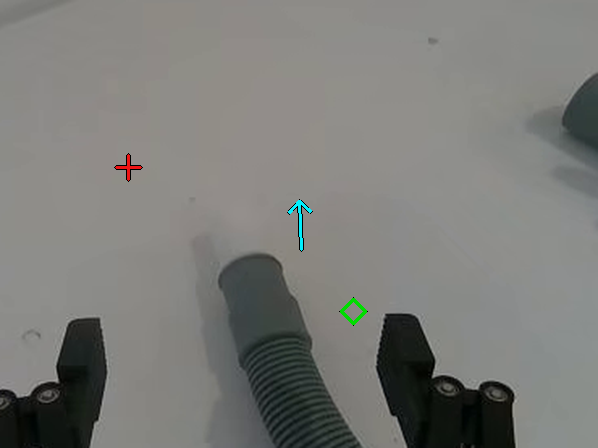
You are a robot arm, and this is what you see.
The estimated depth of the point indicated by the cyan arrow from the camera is 11.5 inches.
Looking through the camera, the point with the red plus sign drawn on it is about 11.5 inches away.
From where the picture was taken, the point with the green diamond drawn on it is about 10.2 inches away.
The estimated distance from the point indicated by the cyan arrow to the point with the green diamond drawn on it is 2.4 inches.
